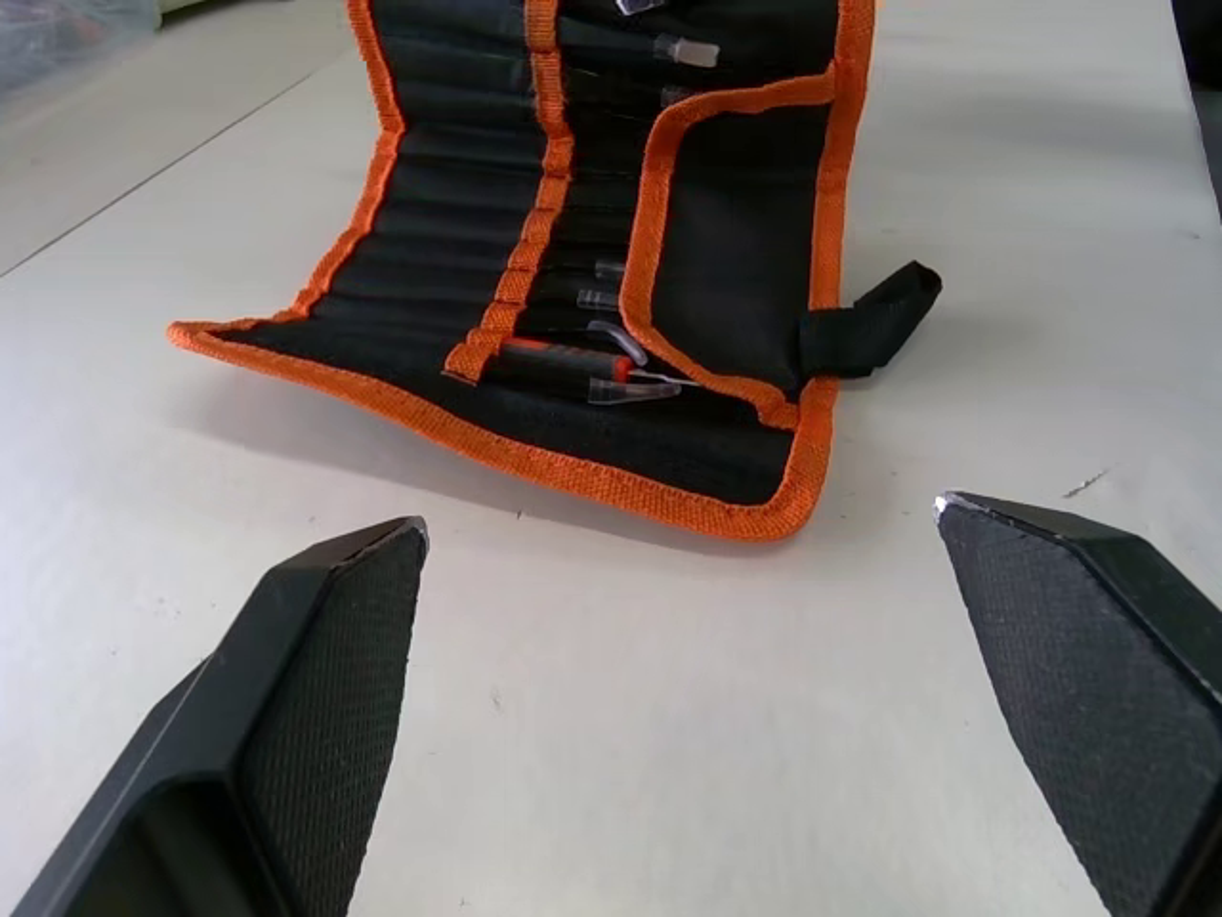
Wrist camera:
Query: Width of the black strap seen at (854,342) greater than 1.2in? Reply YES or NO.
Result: NO
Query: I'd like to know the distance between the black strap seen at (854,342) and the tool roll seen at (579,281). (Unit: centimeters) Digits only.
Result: 8.2
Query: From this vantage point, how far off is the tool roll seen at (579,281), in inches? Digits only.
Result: 9.0
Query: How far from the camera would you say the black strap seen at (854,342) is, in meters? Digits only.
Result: 0.207
